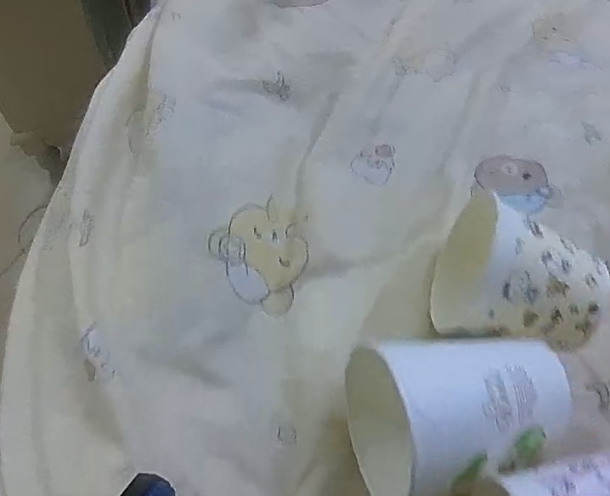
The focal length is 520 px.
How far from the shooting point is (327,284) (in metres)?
0.280

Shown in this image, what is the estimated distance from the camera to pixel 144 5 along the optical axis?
1.516 feet

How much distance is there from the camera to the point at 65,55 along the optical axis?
727 millimetres

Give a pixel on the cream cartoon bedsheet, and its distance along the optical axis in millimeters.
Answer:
(394,42), 377 millimeters

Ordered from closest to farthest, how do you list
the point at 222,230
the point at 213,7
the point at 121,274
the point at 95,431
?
the point at 95,431 < the point at 121,274 < the point at 222,230 < the point at 213,7

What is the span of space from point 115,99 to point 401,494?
0.269 meters

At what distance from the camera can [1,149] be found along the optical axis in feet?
3.668

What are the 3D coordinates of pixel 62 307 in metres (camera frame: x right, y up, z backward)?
(-0.125, -0.025, -0.246)

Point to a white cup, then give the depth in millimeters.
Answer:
(454, 416), 173 millimeters

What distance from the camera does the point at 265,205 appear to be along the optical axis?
292 millimetres

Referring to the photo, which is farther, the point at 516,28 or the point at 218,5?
the point at 516,28

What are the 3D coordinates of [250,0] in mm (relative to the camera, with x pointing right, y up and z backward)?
(-48, 190, -370)

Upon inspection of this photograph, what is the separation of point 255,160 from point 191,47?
101 mm

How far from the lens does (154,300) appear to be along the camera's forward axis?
0.820 ft

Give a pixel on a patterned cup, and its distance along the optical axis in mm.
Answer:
(513,280), 211 mm

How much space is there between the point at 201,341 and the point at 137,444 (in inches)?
2.40

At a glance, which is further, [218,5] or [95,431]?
[218,5]

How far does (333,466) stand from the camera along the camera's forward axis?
0.734 ft

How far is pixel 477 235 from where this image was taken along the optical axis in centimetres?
23.0

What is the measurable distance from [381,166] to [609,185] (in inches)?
6.05
